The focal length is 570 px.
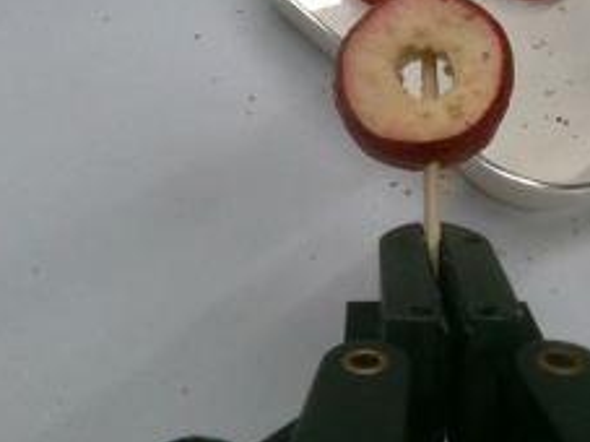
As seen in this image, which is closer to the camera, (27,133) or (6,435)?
(6,435)

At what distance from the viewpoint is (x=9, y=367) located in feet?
0.45

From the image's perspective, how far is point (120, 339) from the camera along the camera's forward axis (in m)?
0.14

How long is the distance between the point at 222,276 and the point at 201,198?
25 millimetres

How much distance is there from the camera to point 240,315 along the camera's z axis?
0.14 meters

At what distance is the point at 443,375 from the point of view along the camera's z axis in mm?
75

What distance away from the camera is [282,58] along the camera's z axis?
190 mm

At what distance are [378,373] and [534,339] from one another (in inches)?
0.87

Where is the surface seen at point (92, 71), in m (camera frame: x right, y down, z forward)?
(-0.063, -0.047, 0.190)

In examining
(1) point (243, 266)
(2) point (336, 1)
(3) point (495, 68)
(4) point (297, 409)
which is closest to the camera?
(3) point (495, 68)

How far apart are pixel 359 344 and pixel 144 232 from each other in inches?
3.77

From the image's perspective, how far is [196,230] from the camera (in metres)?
0.15

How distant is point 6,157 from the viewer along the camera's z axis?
172 millimetres

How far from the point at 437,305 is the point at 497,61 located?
0.04m

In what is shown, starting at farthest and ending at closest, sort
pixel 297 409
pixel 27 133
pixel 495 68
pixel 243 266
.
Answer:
pixel 27 133 → pixel 243 266 → pixel 297 409 → pixel 495 68

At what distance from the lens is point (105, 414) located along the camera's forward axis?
0.13m

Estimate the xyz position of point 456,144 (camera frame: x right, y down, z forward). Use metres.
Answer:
(0.023, -0.011, 0.080)

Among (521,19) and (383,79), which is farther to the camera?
(521,19)

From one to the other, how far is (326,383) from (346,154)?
108mm

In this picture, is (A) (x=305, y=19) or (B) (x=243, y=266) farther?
(A) (x=305, y=19)

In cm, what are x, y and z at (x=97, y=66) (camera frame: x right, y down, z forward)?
(-6.2, -4.9, 19.1)

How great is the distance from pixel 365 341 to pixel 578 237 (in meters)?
0.10

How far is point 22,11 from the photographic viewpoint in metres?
0.21
